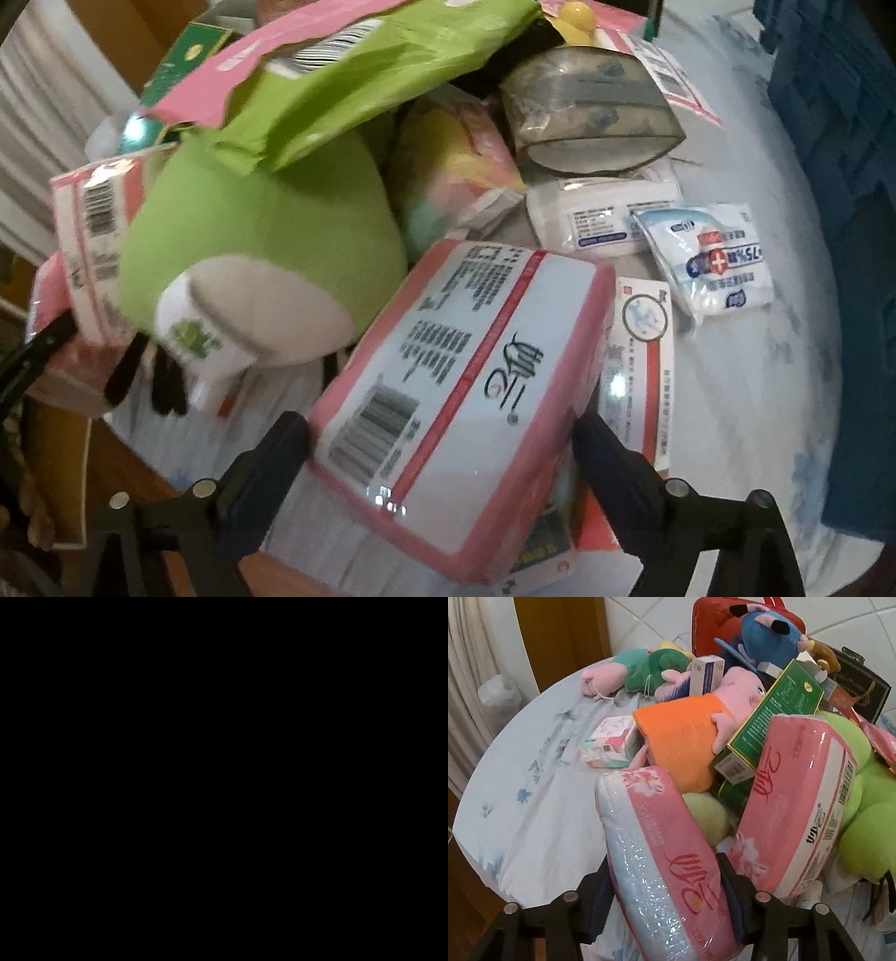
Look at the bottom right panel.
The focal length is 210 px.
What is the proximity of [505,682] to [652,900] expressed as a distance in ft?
4.506

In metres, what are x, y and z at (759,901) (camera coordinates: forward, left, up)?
(0.067, -0.035, -0.047)

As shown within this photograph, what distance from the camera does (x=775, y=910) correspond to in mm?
60

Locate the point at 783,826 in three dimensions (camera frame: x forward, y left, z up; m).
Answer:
(0.101, -0.061, -0.024)

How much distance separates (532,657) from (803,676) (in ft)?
3.446

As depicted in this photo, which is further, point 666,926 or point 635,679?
point 635,679

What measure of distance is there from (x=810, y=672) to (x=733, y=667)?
0.099m

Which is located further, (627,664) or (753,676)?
(627,664)

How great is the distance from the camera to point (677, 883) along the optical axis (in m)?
0.081

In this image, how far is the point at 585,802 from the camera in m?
0.243

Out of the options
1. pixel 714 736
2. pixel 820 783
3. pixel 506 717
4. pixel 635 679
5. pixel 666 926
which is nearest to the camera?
pixel 666 926

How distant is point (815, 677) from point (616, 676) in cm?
36.1

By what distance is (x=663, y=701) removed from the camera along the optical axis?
36.0 centimetres

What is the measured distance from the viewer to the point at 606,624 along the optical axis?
2.145 feet

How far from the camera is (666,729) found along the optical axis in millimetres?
197

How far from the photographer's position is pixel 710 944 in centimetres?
6.5

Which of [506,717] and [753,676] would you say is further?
[506,717]

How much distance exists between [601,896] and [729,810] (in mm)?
179

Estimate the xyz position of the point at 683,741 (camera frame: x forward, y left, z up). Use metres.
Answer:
(0.197, -0.011, 0.035)

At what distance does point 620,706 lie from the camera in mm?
391

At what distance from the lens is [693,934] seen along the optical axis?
6.7 cm

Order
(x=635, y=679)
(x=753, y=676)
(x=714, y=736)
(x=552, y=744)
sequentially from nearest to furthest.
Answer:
(x=714, y=736) → (x=753, y=676) → (x=552, y=744) → (x=635, y=679)

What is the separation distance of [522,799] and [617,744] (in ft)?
0.532
